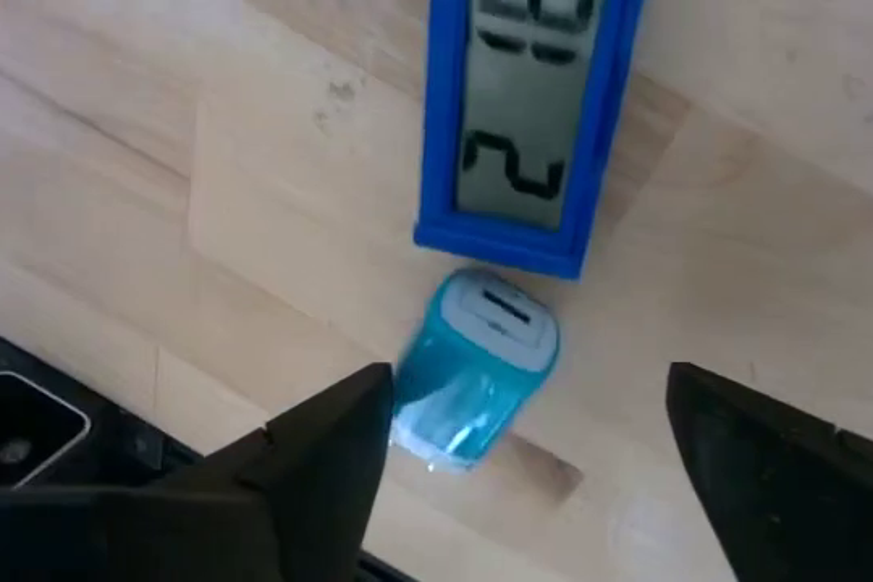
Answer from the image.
- the teal plug block at (x=476, y=371), width
[A] 0.013 meters
[B] 0.026 meters
- B
- how long is the teal plug block at (x=476, y=371)
[A] 0.020 meters
[B] 0.010 meters
[C] 0.089 meters
[D] 0.043 meters
- D
- For this image, determine the depth of the blue-framed little display at (x=527, y=120).
[A] 0.050 meters
[B] 0.027 meters
[C] 0.095 meters
[D] 0.180 meters
- C
- Where along the depth axis is the teal plug block at (x=476, y=371), counting from the camera?
[A] 0.105 meters
[B] 0.220 meters
- A
